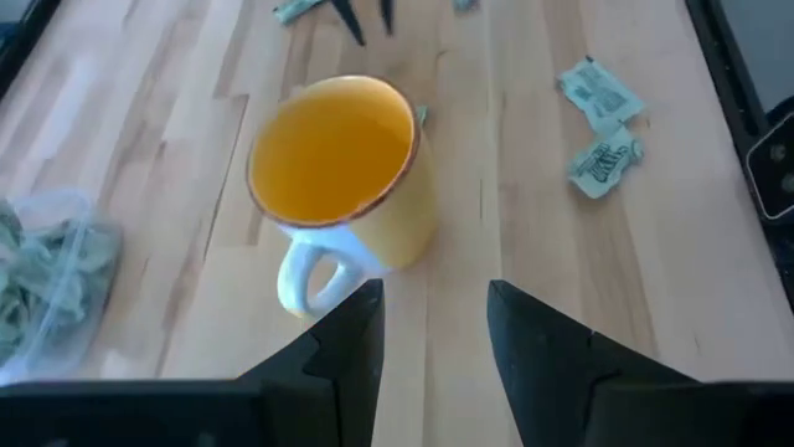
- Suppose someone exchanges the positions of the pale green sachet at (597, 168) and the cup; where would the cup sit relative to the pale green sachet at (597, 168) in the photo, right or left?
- right
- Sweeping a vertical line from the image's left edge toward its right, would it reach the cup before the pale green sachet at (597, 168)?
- yes
